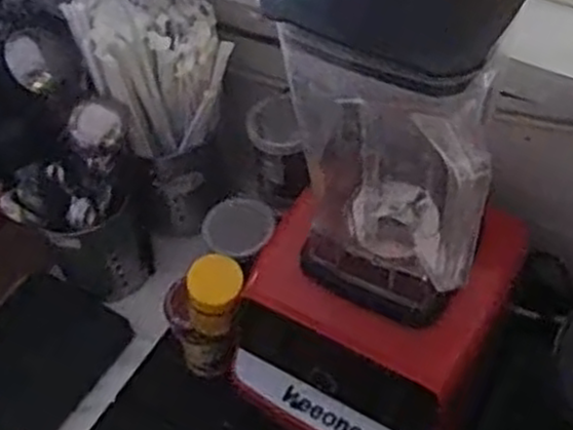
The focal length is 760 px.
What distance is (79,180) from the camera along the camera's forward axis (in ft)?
2.436

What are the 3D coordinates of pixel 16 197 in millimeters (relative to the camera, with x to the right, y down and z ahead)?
(-245, -19, 719)

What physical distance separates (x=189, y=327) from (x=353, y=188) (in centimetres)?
20.2

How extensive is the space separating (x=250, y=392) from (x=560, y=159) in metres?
0.325

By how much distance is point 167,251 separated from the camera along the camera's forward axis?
2.642ft

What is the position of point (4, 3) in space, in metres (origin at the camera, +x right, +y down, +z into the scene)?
(-0.282, -0.214, 0.760)

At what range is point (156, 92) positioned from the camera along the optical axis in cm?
69.1

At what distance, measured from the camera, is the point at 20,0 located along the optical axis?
76.1 cm

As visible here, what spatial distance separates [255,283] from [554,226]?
0.262m

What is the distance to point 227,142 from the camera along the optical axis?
779 mm

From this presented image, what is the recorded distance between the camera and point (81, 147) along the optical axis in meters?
0.673

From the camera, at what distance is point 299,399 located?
0.635 meters

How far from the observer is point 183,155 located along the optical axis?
0.777 meters

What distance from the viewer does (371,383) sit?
0.613m

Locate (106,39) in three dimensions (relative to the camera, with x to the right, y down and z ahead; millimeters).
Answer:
(-154, -152, 648)

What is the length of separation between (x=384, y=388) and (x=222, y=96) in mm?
328

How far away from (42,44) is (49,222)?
6.79 inches
